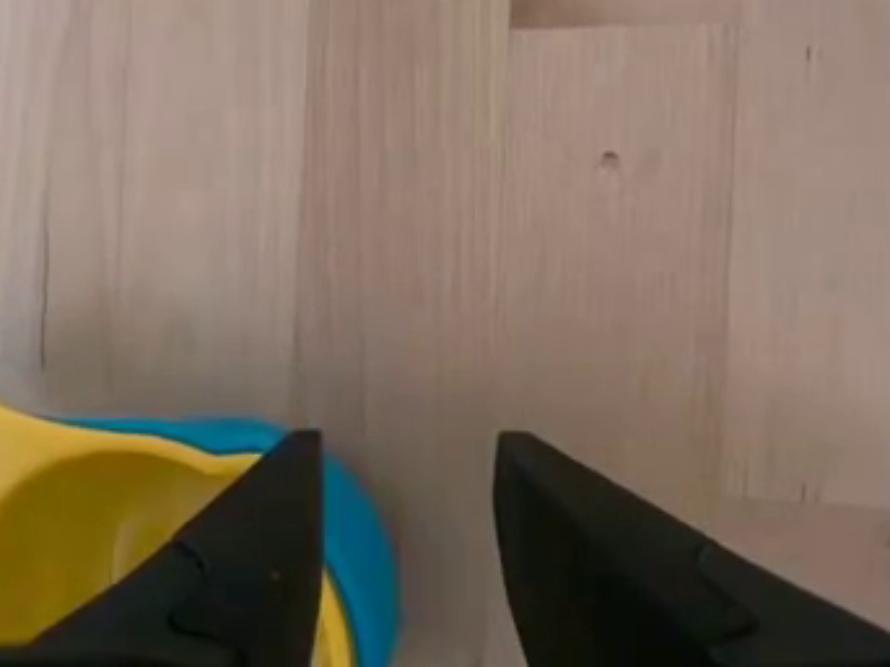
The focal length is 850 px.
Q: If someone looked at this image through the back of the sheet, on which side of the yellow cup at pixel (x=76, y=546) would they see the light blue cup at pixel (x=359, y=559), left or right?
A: left
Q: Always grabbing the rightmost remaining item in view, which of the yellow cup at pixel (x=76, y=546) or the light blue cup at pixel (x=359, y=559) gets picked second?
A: the yellow cup
